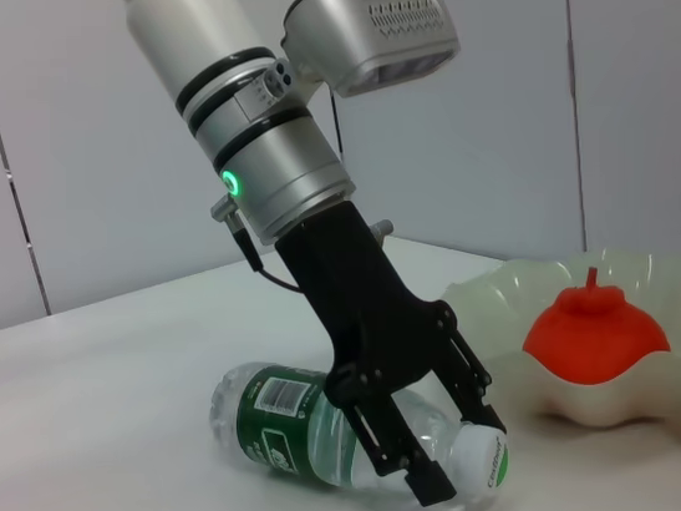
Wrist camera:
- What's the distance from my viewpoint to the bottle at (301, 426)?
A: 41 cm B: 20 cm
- A
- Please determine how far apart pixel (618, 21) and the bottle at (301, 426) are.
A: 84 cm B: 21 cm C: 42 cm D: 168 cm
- C
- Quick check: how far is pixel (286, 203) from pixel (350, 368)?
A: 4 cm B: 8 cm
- B
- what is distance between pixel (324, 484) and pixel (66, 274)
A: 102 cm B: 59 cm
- B
